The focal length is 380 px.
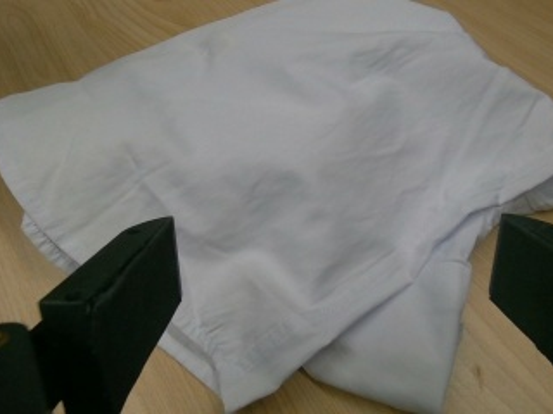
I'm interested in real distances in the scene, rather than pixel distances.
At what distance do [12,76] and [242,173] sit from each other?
9.00 inches

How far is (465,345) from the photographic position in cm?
19.0

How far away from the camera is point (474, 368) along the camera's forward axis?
0.605ft

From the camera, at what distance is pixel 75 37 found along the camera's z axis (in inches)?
13.16

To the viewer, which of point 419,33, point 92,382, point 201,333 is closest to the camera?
point 92,382

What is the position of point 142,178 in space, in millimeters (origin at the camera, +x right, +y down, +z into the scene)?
(-72, -15, 207)

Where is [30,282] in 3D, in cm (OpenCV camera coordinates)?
(-13.2, 4.1, 21.0)

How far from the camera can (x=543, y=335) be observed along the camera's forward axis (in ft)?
0.244

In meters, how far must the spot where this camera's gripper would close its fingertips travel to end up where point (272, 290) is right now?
0.091

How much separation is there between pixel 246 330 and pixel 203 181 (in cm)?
8.0

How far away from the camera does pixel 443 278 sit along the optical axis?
19.1 cm

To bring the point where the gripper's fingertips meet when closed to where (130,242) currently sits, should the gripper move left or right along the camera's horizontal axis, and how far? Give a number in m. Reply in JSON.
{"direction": "left", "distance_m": 0.047}

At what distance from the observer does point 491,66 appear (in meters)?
0.231

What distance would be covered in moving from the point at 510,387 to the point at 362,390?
0.253ft

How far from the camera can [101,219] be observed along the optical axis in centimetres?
20.4

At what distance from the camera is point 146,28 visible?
342mm

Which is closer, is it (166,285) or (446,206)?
(166,285)

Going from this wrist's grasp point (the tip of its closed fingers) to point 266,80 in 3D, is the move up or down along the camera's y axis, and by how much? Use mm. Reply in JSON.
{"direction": "up", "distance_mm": 88}

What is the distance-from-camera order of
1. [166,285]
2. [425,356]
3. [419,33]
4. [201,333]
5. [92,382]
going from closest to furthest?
[92,382], [166,285], [425,356], [201,333], [419,33]

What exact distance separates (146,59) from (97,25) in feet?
0.367

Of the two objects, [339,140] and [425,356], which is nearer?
[425,356]

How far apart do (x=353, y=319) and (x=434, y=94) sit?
0.509 feet

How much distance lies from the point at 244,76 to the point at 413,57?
112 millimetres

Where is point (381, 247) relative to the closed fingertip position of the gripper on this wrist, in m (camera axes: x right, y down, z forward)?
(0.044, 0.017, 0.099)

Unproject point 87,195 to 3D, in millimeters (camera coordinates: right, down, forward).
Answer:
(-100, -6, 204)

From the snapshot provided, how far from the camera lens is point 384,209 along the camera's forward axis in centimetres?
21.7

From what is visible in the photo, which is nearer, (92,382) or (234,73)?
(92,382)
